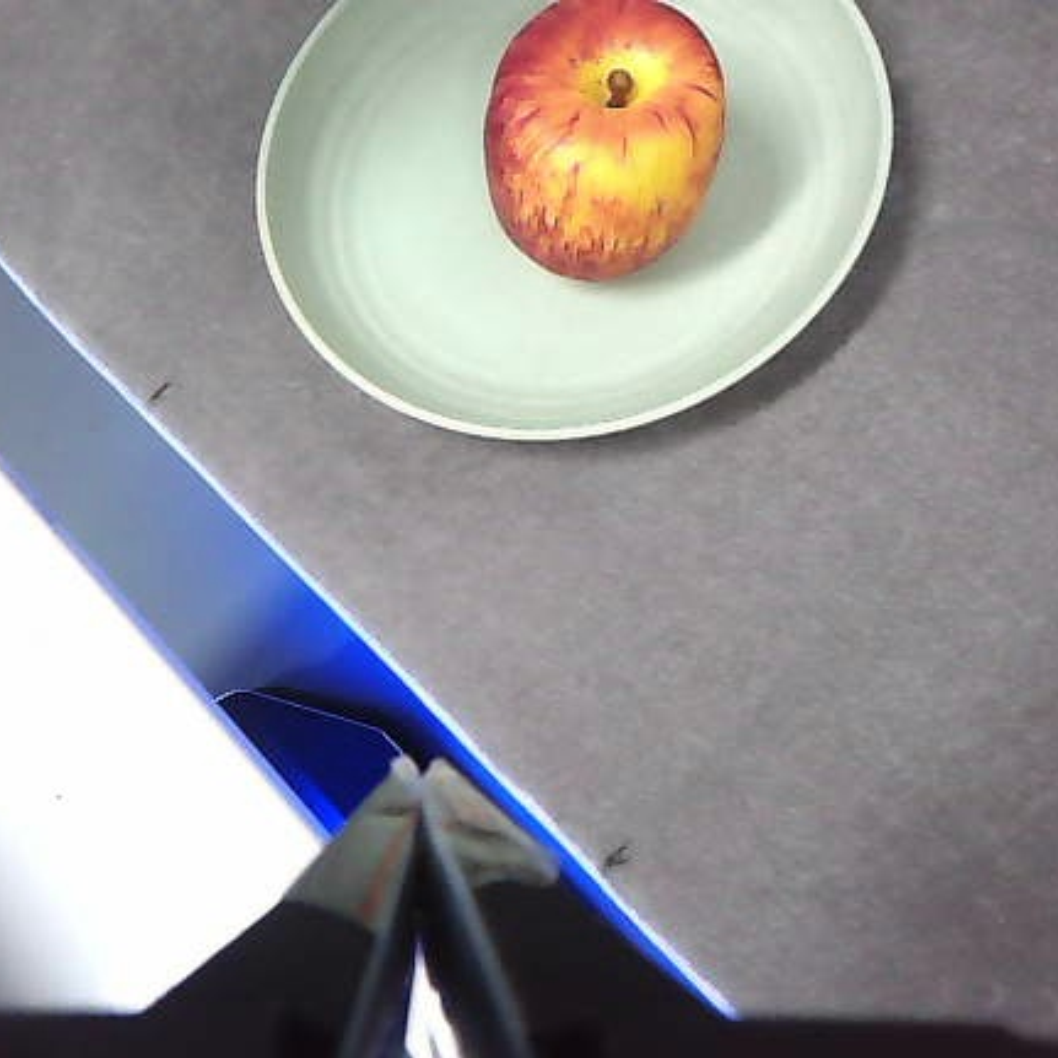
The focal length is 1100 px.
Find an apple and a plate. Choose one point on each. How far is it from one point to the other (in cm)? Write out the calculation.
Apple: at (607, 96), depth ≈ 30.5 cm
Plate: at (398, 276), depth ≈ 37.4 cm
Offset across the image ≈ 6.6 cm
Depth offset = 37.4 - 30.5 = 6.9 cm
Straight-line distance = sqrt(offset across the image^2 + depth offset^2) = sqrt(6.6^2 + 6.9^2) = 9.5 cm
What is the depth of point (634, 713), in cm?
32.6
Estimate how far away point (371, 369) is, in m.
0.35
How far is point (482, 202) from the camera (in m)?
0.38
